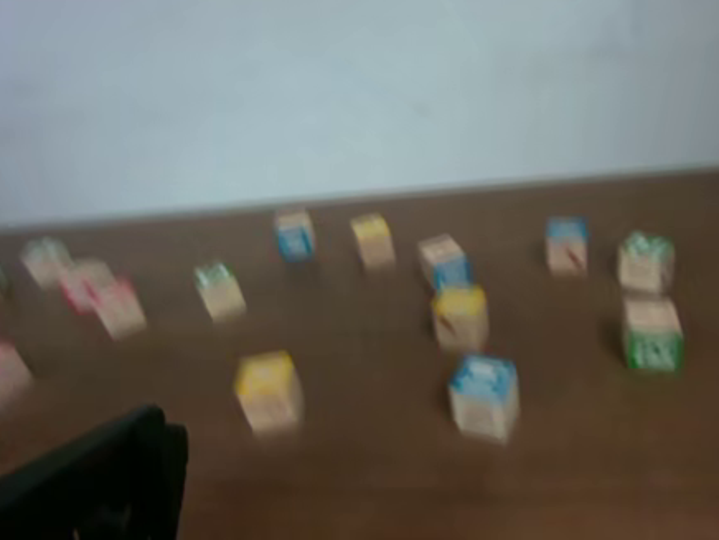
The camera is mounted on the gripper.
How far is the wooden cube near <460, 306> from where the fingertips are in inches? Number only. 11.2
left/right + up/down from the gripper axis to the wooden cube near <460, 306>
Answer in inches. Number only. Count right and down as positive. 0.7, 5.0
